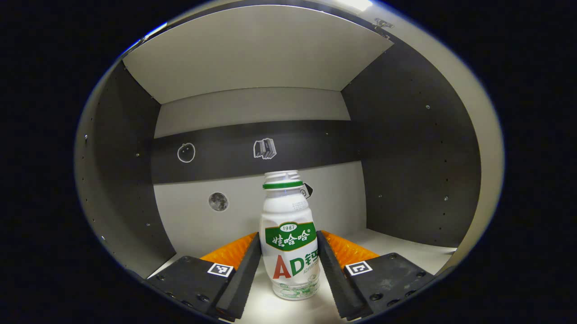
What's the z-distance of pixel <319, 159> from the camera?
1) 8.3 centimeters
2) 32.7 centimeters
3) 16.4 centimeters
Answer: 2
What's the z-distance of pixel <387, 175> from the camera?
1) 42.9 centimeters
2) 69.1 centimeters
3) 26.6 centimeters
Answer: 3
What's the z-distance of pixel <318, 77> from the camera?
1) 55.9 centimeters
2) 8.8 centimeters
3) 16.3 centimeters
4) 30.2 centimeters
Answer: 4
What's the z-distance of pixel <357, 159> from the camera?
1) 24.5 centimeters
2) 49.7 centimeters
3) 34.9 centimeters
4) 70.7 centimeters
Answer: 3
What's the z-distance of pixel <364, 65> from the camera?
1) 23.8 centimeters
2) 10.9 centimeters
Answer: 1
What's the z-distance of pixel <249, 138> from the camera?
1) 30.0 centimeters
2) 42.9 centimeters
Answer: 1
